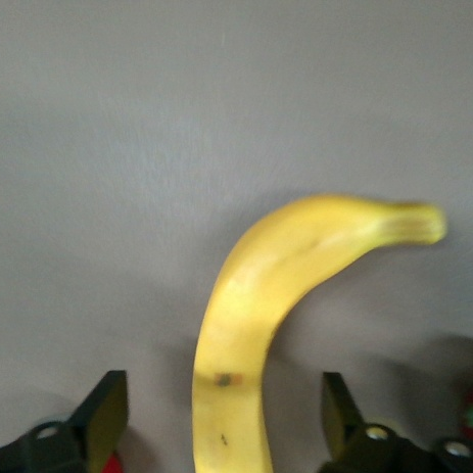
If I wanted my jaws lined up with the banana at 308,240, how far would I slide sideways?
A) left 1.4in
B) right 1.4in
B
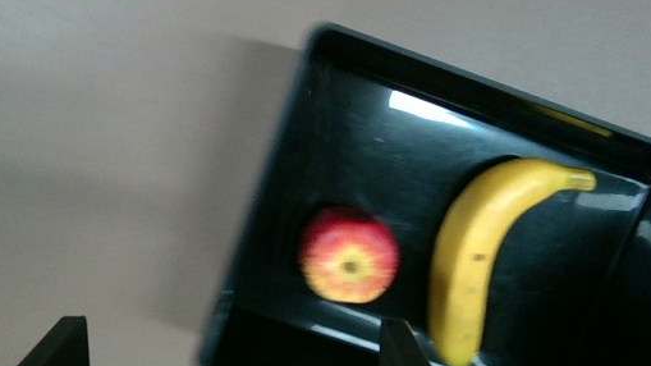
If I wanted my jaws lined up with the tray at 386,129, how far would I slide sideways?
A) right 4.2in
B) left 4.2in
A
